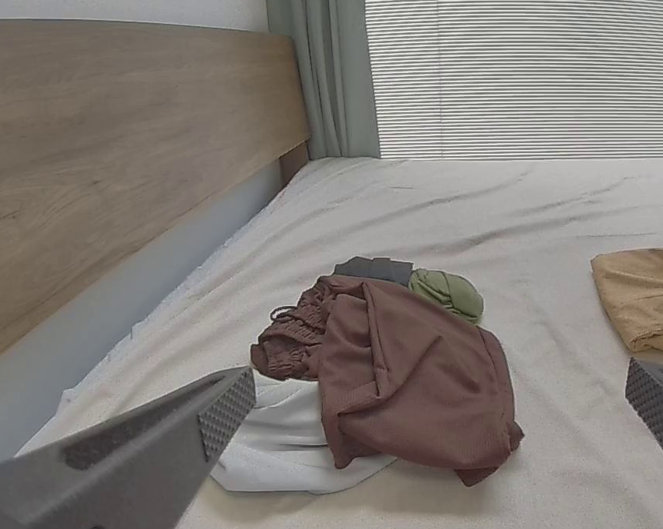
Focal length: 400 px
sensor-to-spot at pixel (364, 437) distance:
373 millimetres
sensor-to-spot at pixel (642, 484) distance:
303 millimetres
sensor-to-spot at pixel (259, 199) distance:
1214 millimetres
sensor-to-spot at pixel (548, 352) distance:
495 millimetres
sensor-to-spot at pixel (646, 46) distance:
1080 millimetres
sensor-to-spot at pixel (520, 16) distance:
1176 millimetres
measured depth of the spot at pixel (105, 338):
640 millimetres
